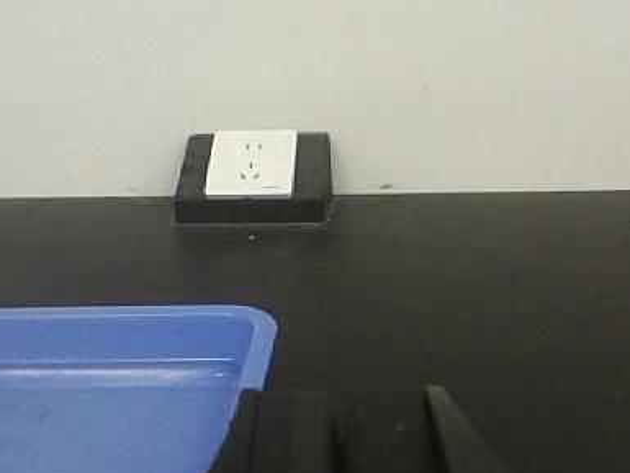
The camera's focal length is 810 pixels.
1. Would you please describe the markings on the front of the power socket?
It has a group of small dark slots for plug pins.
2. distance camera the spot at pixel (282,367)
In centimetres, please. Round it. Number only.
51
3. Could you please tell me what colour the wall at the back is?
The wall at the back is off-white.
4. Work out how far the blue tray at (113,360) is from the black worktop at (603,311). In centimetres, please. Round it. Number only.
33
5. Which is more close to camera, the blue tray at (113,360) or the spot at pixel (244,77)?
blue tray at (113,360)
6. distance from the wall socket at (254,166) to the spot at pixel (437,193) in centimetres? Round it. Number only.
19
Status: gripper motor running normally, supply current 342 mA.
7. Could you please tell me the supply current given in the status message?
342 mA
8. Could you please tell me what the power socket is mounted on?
A black block or box.
